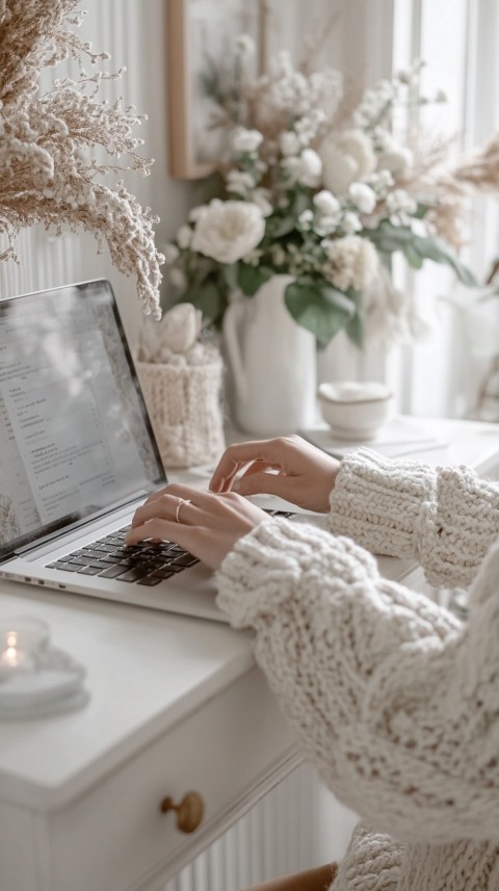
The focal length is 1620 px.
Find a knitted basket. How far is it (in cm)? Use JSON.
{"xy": [185, 410], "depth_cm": 209.3}
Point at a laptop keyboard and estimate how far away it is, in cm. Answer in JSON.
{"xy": [132, 558], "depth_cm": 173.5}
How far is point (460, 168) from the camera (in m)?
2.35
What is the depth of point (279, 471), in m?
1.89
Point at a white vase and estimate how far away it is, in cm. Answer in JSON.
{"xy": [269, 363], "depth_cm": 226.8}
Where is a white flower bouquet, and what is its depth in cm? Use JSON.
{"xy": [317, 203], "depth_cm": 219.5}
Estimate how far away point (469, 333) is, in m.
2.64
